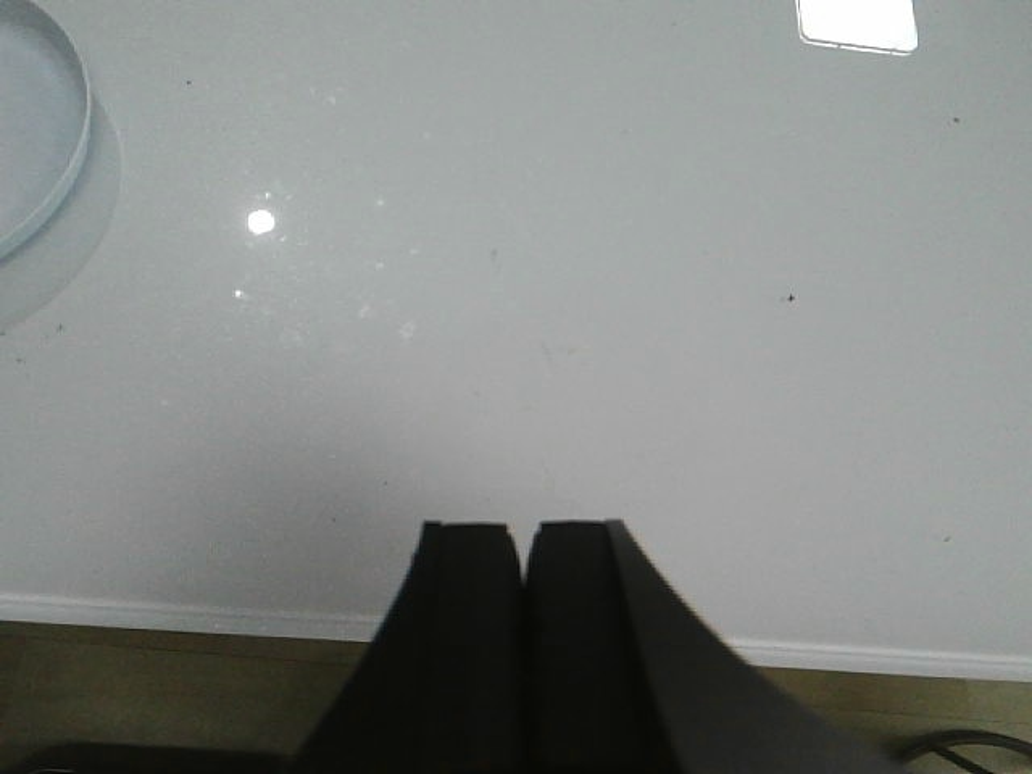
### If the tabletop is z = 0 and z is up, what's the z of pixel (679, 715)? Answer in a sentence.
Its height is 27.0 centimeters.

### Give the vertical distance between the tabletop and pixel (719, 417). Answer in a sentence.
Its height is 0.0 centimeters.

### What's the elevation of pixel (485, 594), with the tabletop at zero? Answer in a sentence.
Its height is 25.0 centimeters.

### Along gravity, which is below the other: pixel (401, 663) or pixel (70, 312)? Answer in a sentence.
It's pixel (70, 312).

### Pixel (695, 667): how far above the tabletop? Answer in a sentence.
It's 26.4 centimeters up.

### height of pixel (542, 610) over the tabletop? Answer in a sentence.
Its height is 24.9 centimeters.

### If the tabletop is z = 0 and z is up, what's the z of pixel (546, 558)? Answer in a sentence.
Its height is 24.1 centimeters.

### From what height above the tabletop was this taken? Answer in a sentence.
The camera is at 34.5 centimeters.

